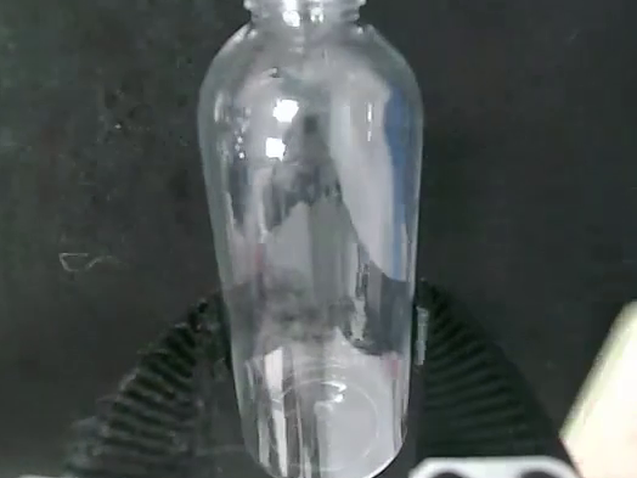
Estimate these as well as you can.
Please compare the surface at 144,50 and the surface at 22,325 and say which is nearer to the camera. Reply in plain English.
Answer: Closer: the surface at 144,50
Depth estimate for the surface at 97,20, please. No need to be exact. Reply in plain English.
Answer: 125 millimeters or so.
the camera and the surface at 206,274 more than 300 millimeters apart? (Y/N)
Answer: N
